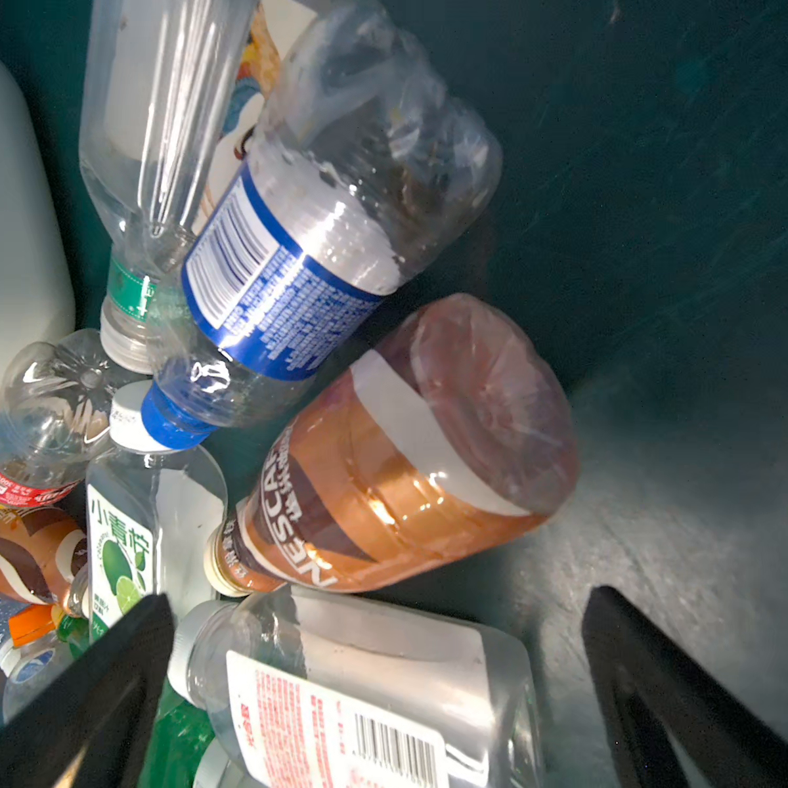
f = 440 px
| Image up/down needed from the tool axis for the brown bottle at 424,463 | up |
| end effector line-up move for the blue-capped bottle at 368,176 (inches; use signs: + is right and up) | 0.1, 3.0 |
| required lateral move for the brown bottle at 424,463 | right |
| the blue-capped bottle at 368,176 axial distance ahead of gripper (inches) | 1.9 |
